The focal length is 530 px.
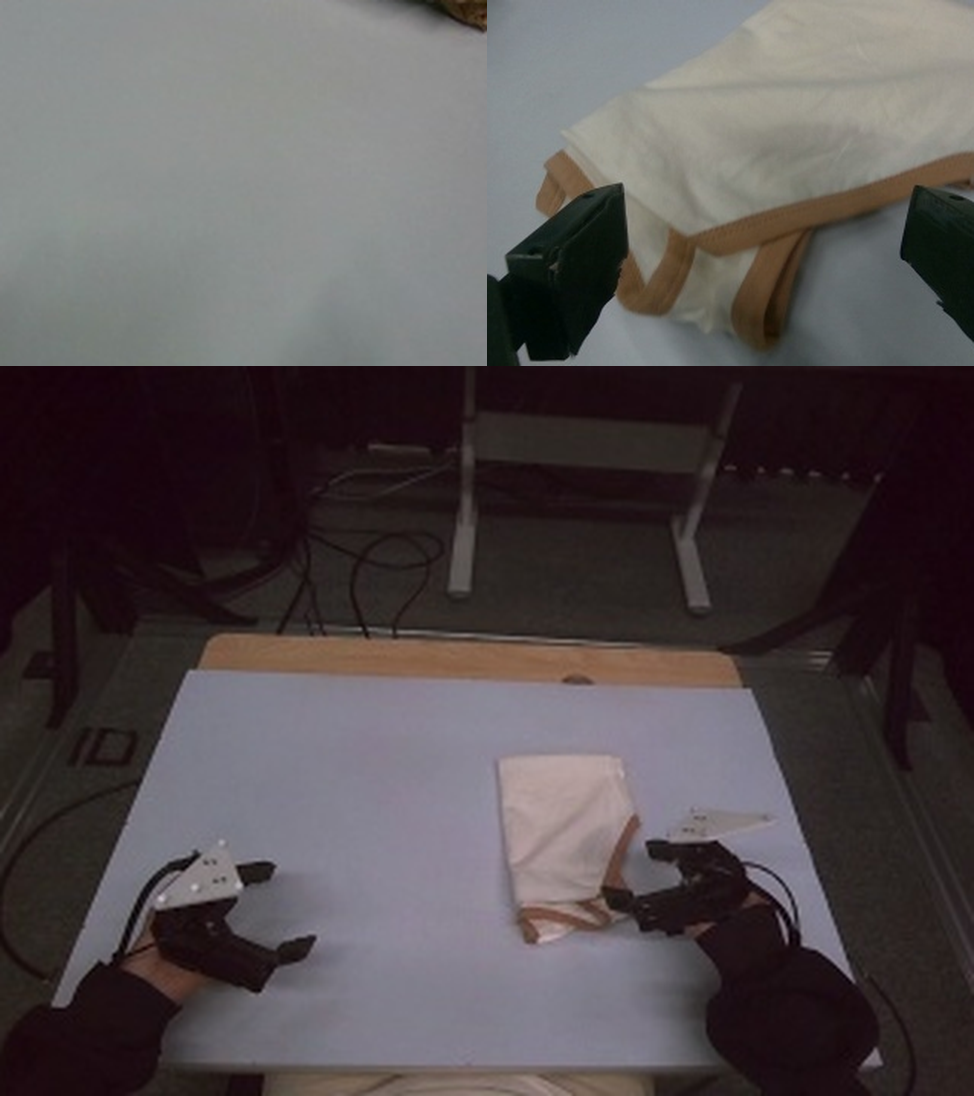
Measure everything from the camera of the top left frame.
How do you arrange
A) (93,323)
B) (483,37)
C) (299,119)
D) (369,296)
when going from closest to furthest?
(93,323), (369,296), (299,119), (483,37)

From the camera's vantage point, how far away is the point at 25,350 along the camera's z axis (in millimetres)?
133

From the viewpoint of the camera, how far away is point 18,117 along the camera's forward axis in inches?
7.39

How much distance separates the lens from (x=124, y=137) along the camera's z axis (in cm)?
19.0

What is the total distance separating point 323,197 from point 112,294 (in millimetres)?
80

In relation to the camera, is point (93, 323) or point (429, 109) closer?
point (93, 323)

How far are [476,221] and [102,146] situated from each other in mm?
133

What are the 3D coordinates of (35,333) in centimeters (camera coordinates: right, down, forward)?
(-5.7, 4.1, 13.6)

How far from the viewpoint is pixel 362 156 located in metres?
0.20

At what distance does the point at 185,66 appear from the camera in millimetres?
221

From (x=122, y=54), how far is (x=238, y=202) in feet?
0.29

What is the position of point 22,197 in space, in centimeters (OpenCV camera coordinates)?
(-7.2, 0.5, 16.5)

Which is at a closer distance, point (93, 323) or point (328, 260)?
point (93, 323)

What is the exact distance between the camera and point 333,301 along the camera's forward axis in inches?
6.28

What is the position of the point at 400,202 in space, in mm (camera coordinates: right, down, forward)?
(54, 7, 190)

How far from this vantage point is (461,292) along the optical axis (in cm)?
16.9

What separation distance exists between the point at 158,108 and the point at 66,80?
0.04 metres

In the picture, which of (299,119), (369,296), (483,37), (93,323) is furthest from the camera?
(483,37)

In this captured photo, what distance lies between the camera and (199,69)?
0.726ft

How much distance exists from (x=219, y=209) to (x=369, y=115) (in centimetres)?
8.1

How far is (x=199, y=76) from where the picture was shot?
0.715 ft

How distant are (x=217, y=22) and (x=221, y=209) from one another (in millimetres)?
109
